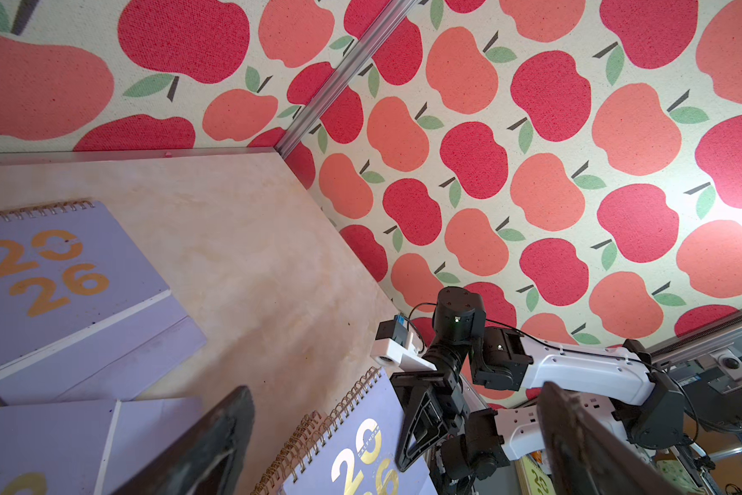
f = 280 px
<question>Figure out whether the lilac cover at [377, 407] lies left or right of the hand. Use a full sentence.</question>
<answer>For alignment with the lilac cover at [377, 407], the direction of travel is left.</answer>
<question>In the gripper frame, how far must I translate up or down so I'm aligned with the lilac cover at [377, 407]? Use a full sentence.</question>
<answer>For the arm to point straight at the lilac cover at [377, 407], its up/down shift in the gripper's own frame is 8.1 in down.</answer>
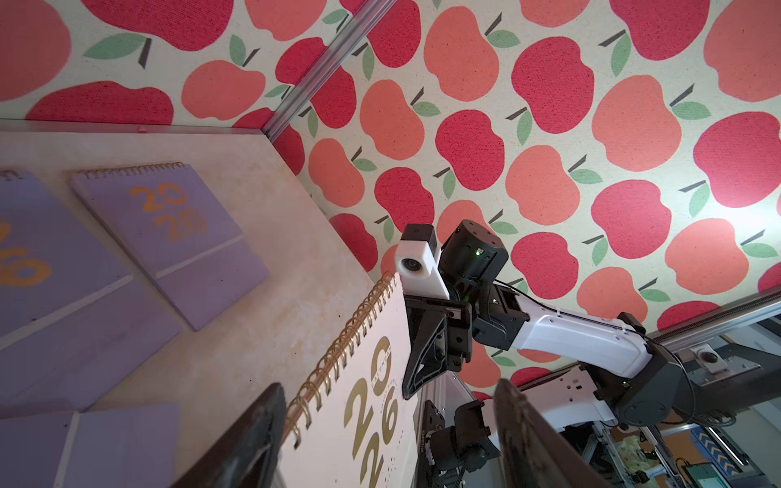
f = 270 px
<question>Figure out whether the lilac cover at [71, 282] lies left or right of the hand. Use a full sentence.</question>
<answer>For alignment with the lilac cover at [71, 282], the direction of travel is left.</answer>
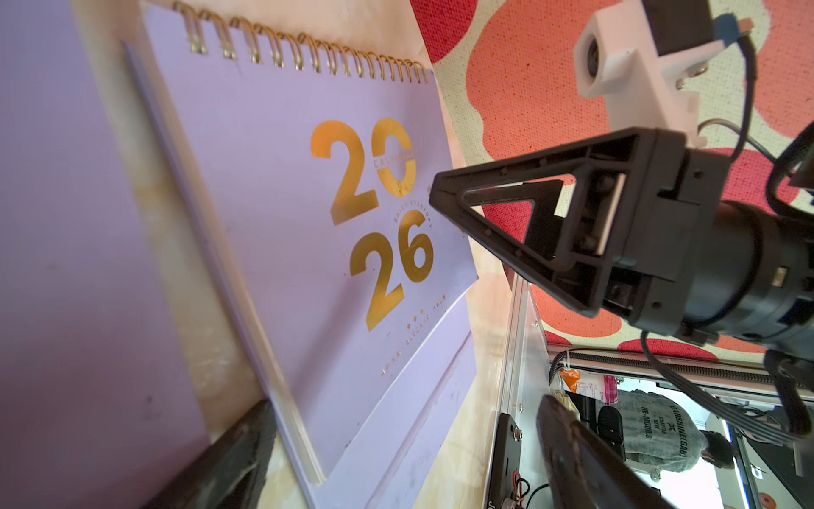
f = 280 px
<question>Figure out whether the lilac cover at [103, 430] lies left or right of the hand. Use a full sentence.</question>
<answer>For alignment with the lilac cover at [103, 430], the direction of travel is left.</answer>
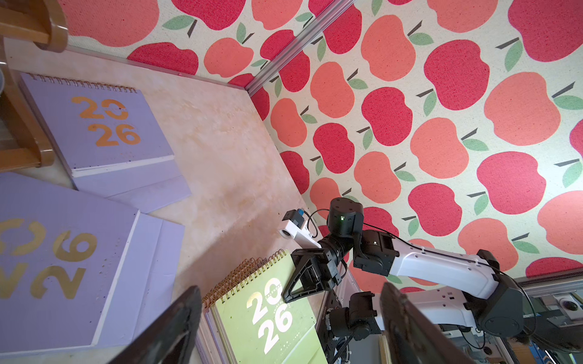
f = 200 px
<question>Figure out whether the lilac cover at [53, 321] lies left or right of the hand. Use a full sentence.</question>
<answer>For alignment with the lilac cover at [53, 321], the direction of travel is left.</answer>
